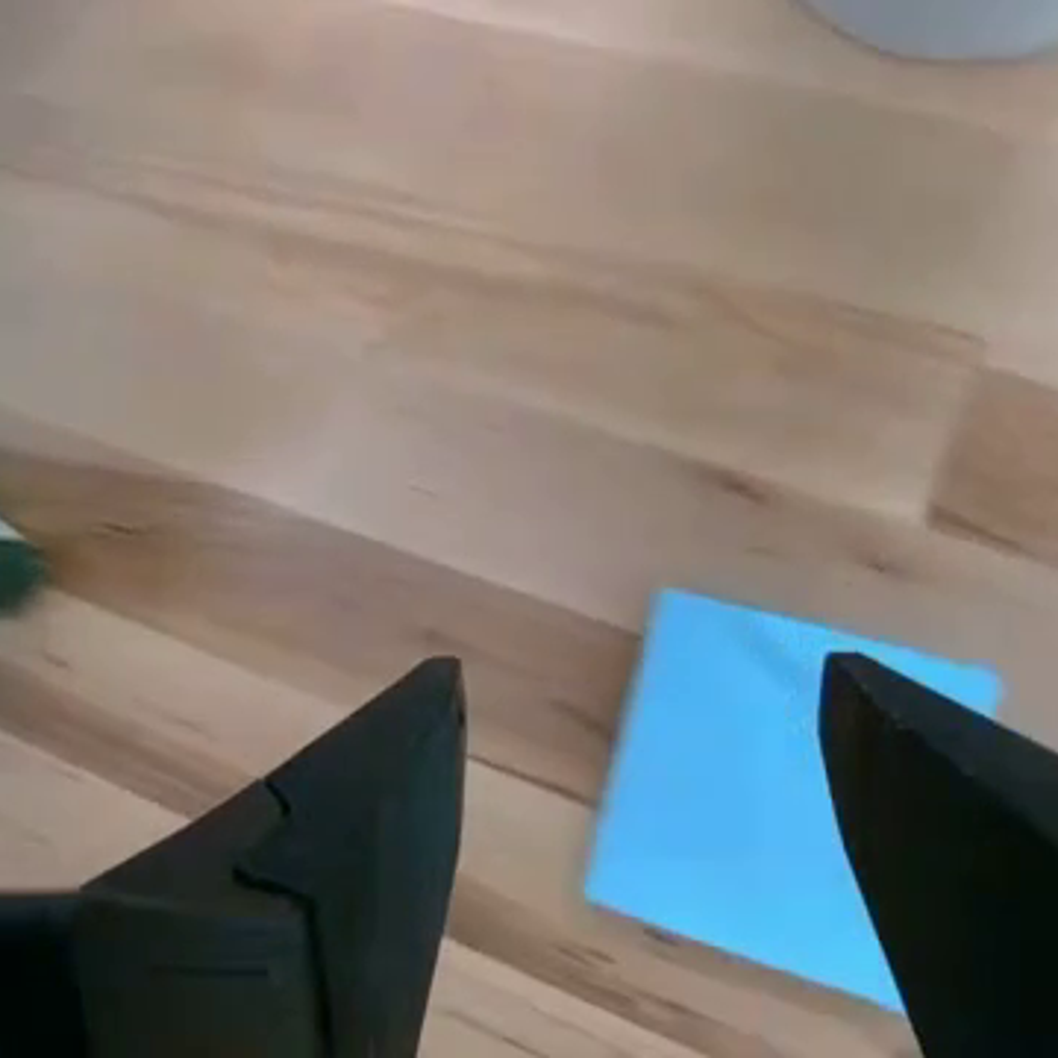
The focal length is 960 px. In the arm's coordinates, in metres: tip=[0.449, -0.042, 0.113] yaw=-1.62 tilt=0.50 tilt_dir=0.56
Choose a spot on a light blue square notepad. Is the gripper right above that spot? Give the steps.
Light blue square notepad: at (715, 862)
Spot straight below the gripper: (760, 639)
Error right in the picture ~ -0.010 m
Error up in the picture ~ -0.051 m
Picture right, in the arm's axes = (cos(yaw), sin(yaw)) = (cos(-1.62), sin(-1.62)) = (-0.049, -0.999)
Picture up, in the arm's axes = (-sin(yaw), cos(yaw)) = (0.999, -0.049)
Move = error right * picture right + error up * picture up = -0.010 * (-0.049, -0.999) + (-0.051) * (0.999, -0.049) = (-0.050, 0.012) m
Goal = tip + move = (0.449, -0.042) + (-0.050, 0.012) = (0.399, -0.030) m
Distance to move = sqrt((-0.050)**2 + 0.012**2) = 0.051 m
Lined up (within 0.02 m)? 0.051 >= 0.02, so no
